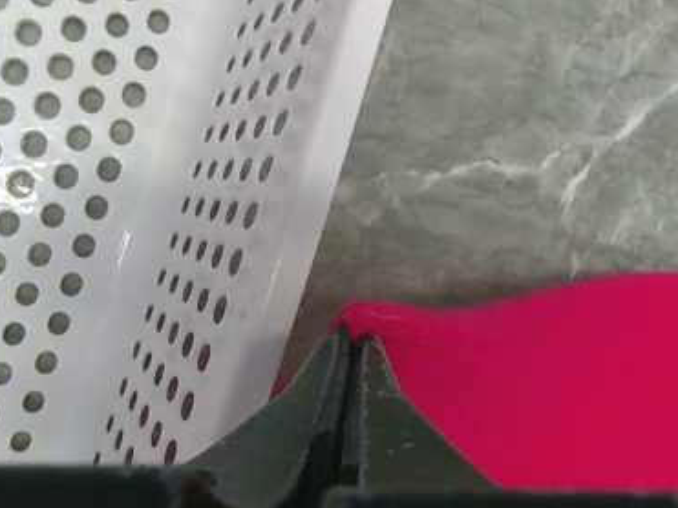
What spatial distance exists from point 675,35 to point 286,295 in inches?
9.48

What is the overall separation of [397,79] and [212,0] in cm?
7.0

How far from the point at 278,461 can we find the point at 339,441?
1.1 cm

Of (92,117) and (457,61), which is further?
(457,61)

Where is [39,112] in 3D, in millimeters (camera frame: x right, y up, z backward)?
(-86, 41, -211)

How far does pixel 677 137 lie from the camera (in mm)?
307

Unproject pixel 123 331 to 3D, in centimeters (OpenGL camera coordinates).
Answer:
(-6.4, -2.3, -21.8)

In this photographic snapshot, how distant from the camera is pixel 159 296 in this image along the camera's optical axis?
20.6 cm

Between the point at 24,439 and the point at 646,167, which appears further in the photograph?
the point at 646,167

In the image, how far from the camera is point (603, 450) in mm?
272

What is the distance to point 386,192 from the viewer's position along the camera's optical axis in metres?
0.26

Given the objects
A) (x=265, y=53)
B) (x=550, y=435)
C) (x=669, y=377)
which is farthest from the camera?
(x=669, y=377)

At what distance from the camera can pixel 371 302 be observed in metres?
0.26

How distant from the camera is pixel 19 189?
210mm

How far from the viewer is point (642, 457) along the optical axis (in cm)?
28.0

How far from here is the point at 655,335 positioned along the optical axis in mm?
290

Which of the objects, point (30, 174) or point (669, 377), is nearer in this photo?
point (30, 174)

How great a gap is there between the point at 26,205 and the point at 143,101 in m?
0.04

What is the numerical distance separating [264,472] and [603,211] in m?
0.25

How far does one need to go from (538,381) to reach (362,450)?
0.20 meters

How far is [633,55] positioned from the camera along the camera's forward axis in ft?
0.97

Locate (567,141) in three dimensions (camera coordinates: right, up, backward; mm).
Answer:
(93, 46, -286)

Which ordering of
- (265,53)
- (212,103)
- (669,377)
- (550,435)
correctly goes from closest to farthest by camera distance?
(265,53) < (212,103) < (550,435) < (669,377)
